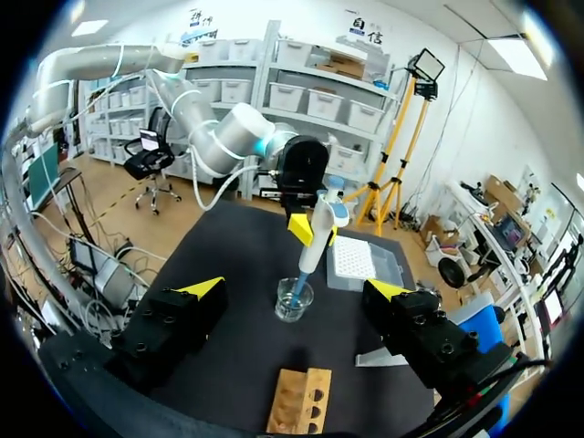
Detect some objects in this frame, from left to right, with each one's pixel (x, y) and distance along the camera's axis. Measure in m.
- black office chair: [140, 164], 1.226 m
- computer monitor: [150, 140], 1.286 m
- white storage bin: [210, 89], 1.391 m
- white storage bin: [233, 90], 1.386 m
- white storage bin: [284, 97], 1.387 m
- white storage bin: [290, 52], 1.157 m
- metal shelf: [323, 74], 1.230 m
- white storage bin: [327, 106], 1.391 m
- metal shelf: [334, 125], 1.477 m
- white storage bin: [346, 160], 1.625 m
- white storage bin: [365, 118], 1.391 m
- yellow tripod: [373, 196], 1.660 m
- cardboard box: [432, 226], 1.920 m

